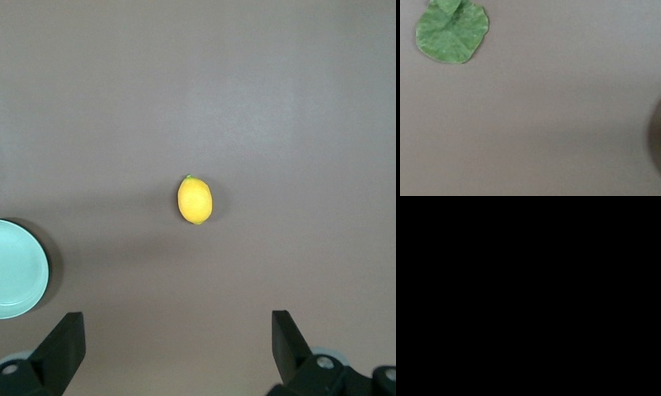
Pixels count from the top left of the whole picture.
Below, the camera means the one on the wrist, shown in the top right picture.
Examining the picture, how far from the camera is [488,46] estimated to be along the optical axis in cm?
61.7

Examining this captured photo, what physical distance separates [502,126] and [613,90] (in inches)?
7.38

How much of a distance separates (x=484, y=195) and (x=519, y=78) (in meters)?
0.201

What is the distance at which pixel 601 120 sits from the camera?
0.663 m

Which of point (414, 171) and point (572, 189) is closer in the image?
point (414, 171)

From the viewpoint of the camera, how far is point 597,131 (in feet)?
2.180

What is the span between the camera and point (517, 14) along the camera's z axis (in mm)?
618

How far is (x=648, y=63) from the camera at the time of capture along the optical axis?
2.172ft

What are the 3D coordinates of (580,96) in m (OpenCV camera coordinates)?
(0.077, -0.004, 0.652)

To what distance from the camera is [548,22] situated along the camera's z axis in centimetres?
62.7

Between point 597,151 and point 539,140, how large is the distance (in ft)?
0.314

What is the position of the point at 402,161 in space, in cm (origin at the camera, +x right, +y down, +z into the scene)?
(-20.8, 10.3, 62.0)

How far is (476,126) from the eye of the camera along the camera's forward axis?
0.632 m

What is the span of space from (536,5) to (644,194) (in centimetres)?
35.6

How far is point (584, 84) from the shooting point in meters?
0.650

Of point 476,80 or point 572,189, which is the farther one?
point 572,189
